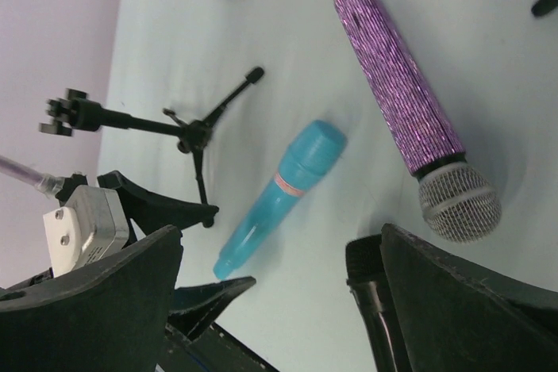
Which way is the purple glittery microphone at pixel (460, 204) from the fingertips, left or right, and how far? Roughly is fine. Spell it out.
right by eleven centimetres
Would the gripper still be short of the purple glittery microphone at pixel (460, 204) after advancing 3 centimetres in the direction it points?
yes
